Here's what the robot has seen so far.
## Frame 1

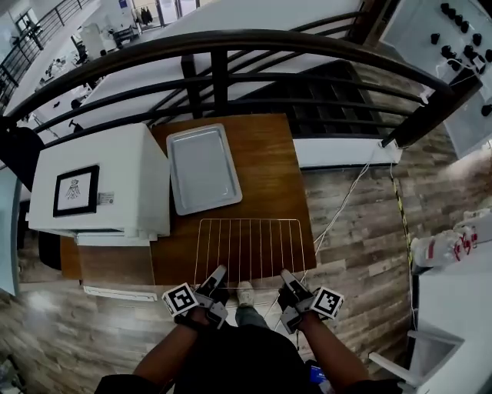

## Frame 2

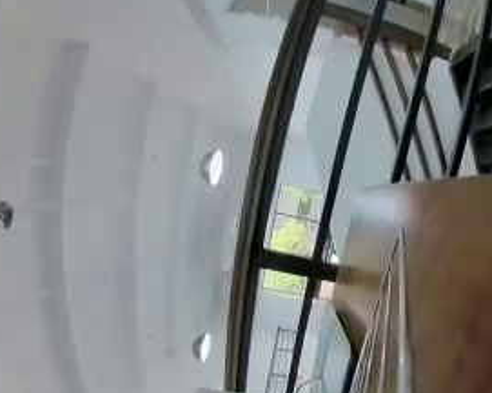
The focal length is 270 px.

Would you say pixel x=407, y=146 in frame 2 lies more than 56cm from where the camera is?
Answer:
yep
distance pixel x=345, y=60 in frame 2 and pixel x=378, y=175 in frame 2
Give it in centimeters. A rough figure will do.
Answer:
distance from pixel x=345, y=60 in frame 2 to pixel x=378, y=175 in frame 2 is roughly 98cm
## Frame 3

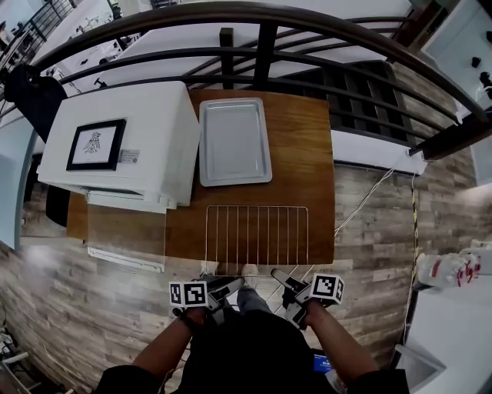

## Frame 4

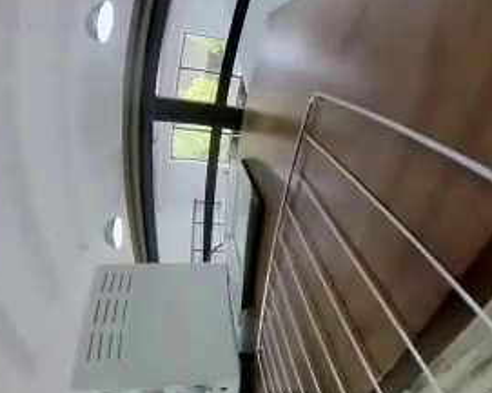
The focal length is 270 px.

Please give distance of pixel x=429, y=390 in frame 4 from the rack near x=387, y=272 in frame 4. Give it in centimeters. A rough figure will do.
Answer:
From pixel x=429, y=390 in frame 4 to the rack near x=387, y=272 in frame 4 it is 108cm.
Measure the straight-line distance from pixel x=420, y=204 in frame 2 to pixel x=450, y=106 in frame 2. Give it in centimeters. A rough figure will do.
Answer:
Pixel x=420, y=204 in frame 2 and pixel x=450, y=106 in frame 2 sit about 227cm from each other.
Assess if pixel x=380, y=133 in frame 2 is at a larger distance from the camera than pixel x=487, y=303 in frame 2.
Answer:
yep
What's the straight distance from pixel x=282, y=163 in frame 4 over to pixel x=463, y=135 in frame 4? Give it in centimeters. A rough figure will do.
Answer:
A string stretched from pixel x=282, y=163 in frame 4 to pixel x=463, y=135 in frame 4 would measure 20cm.
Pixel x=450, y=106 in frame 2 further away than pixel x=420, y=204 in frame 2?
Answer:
yep
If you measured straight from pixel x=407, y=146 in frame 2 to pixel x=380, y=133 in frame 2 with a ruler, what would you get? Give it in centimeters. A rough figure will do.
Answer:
Going straight from pixel x=407, y=146 in frame 2 to pixel x=380, y=133 in frame 2 covers 143cm.
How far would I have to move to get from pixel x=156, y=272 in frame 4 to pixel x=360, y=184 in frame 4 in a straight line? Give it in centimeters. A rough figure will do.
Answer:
The actual distance between pixel x=156, y=272 in frame 4 and pixel x=360, y=184 in frame 4 is close to 46cm.
